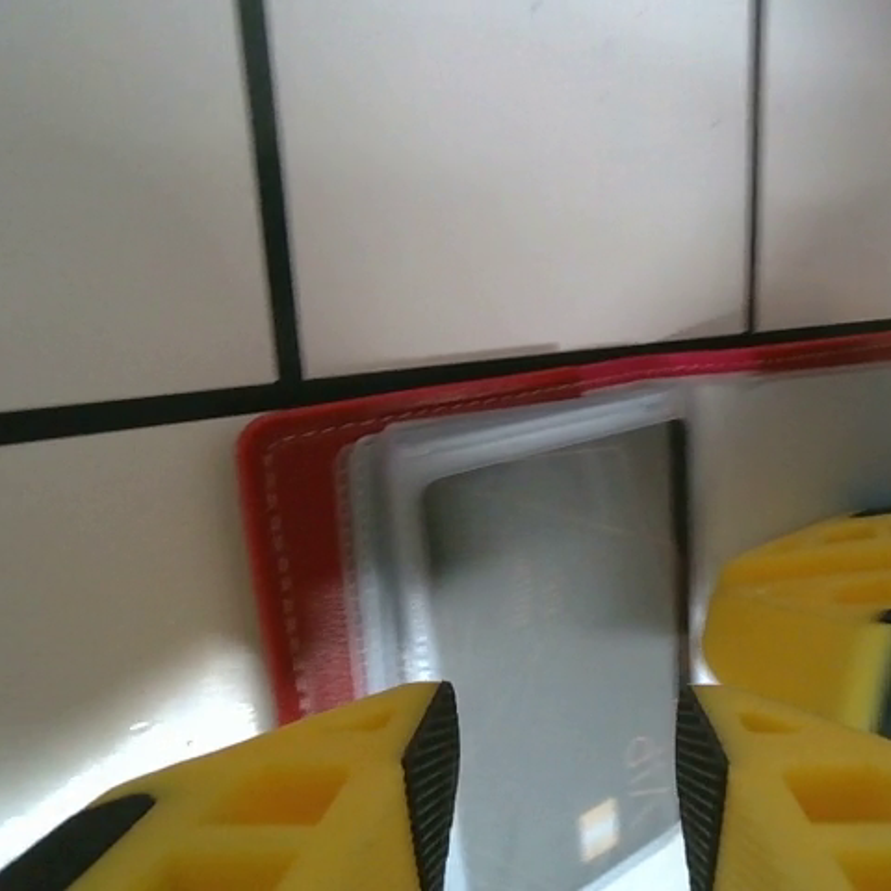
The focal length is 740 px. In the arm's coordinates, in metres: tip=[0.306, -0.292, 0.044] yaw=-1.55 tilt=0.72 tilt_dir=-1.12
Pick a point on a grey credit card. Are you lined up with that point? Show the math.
Grey credit card: at (561, 615)
Going straight down, the gripper lands at: (457, 642)
Gap right in the image ≈ 0.020 m
Gap up in the image ≈ 0.000 m
Image right, in the arm's axes = (cos(yaw), sin(yaw)) = (cos(-1.55), sin(-1.55)) = (0.021, -1.000)
Image up, in the arm's axes = (-sin(yaw), cos(yaw)) = (1.000, 0.021)
Move = gap right × image right + gap up × image up = 0.020 × (0.021, -1.000) + 0.000 × (1.000, 0.021) = (0.000, -0.020) m
New position = tip + move = (0.306, -0.292) + (0.000, -0.020) = (0.306, -0.312) m
Length of the move = √(0.000² + (-0.020)²) = 0.02000 m
Lined up (within 0.02 m)? 0.02000 ≥ 0.02, so no
